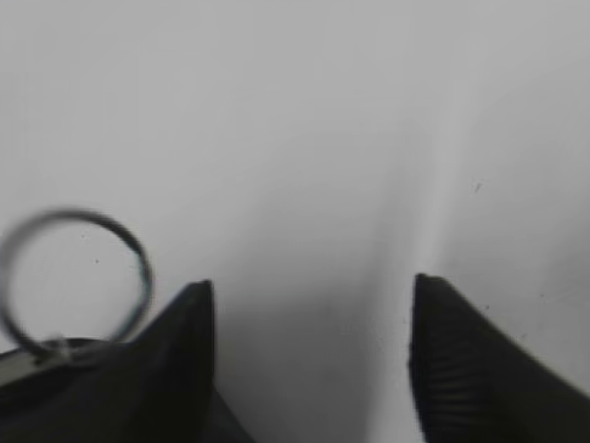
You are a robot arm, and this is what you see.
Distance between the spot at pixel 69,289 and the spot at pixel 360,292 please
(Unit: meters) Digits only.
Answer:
0.189
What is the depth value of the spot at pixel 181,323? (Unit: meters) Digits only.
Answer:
0.099
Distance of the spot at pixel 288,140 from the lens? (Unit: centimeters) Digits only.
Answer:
31.4
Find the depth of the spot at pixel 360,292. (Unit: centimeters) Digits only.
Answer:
26.1
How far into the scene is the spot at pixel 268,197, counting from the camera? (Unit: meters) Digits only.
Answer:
0.307
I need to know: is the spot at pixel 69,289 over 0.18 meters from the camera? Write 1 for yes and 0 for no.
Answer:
1
